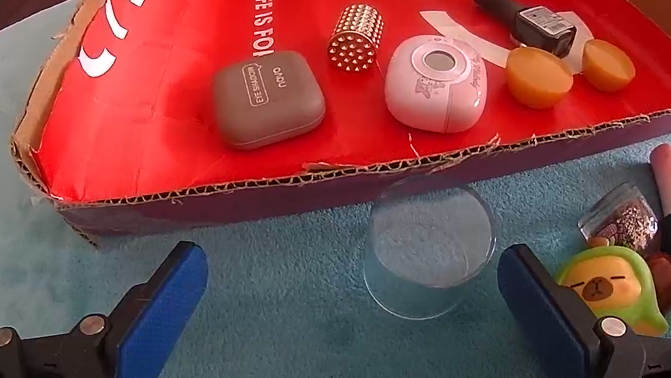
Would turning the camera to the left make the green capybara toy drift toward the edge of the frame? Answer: yes
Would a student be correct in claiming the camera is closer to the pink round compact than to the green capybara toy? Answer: no
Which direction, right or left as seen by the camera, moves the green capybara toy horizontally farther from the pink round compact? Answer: right
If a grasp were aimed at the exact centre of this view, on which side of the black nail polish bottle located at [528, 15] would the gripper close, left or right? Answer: left
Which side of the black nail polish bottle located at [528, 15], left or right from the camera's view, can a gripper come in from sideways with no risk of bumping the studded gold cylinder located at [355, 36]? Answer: right
